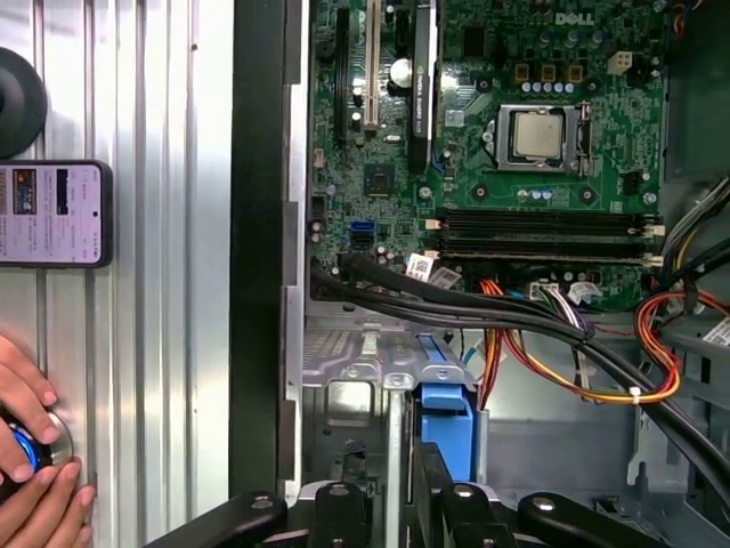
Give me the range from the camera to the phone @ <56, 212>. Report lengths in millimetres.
333 mm.
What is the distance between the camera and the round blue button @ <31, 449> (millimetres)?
327 mm.
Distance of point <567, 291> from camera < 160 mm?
Nope.
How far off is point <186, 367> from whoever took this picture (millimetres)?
348 mm.
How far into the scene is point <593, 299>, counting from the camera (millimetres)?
314 mm.
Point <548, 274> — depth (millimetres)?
306 mm.
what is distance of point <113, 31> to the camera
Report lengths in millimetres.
337 mm.
